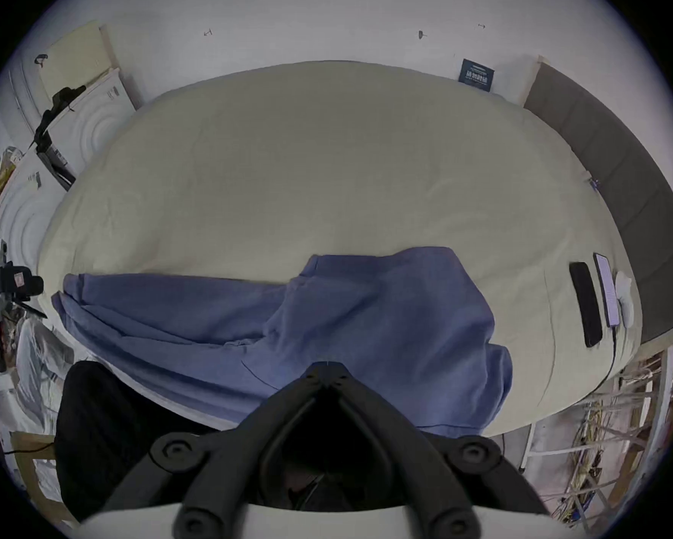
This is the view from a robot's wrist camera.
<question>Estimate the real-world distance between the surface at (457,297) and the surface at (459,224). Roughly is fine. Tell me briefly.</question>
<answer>Looks like 103 millimeters.</answer>
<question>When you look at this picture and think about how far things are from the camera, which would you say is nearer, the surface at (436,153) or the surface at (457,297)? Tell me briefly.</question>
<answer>Pretty sure it's the surface at (457,297).</answer>
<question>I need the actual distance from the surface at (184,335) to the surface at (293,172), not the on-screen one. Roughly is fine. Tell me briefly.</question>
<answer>Around 258 millimeters.</answer>
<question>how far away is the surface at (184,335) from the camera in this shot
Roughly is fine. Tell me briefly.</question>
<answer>It's roughly 202 millimeters from the lens.</answer>
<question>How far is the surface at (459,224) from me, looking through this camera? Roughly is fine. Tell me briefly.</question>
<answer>Roughly 249 millimeters.</answer>
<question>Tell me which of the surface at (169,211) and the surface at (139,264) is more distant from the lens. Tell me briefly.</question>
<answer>The surface at (169,211).</answer>
